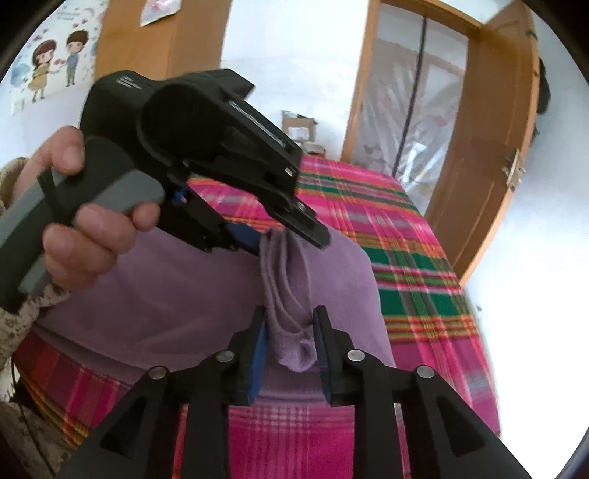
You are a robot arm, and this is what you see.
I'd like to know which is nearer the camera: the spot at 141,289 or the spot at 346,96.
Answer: The spot at 141,289
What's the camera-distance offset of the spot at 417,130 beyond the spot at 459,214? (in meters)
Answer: 0.364 m
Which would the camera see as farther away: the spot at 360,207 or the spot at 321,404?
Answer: The spot at 360,207
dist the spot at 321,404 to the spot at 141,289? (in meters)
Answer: 0.175 m
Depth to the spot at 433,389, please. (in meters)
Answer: 0.055 m
